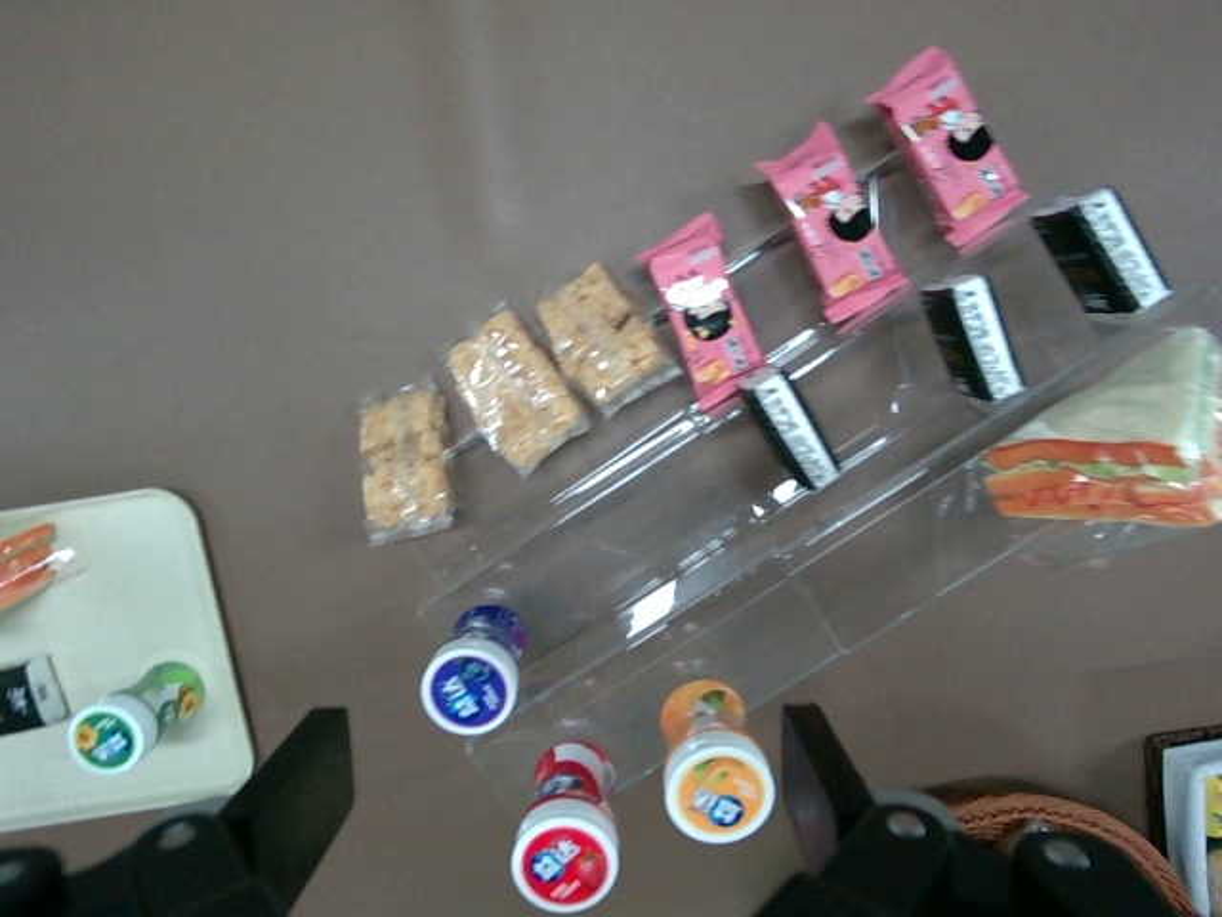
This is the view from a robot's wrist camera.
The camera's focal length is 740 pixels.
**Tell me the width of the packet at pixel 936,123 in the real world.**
roughly 5.3 centimetres

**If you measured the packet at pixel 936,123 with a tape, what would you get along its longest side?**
Around 12.3 centimetres, longest side.

